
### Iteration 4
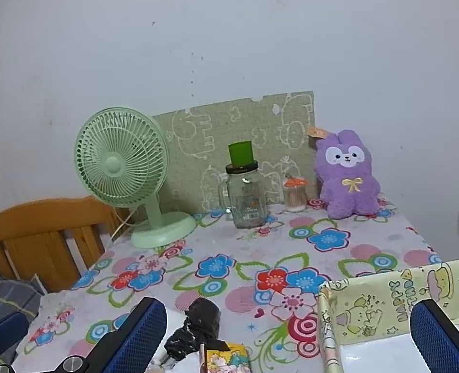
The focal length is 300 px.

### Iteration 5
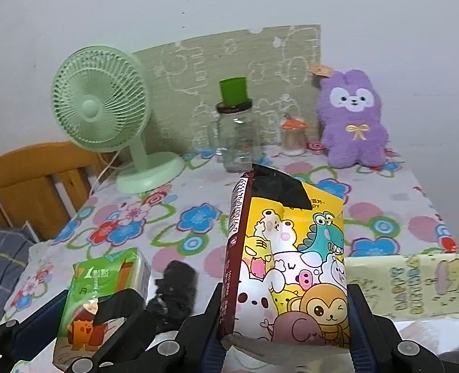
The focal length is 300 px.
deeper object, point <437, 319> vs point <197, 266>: Point <197, 266>
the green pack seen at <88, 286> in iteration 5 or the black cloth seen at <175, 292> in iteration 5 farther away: The black cloth
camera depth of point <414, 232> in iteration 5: 35.6 cm
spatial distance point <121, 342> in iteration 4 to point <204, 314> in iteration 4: 28.9 cm
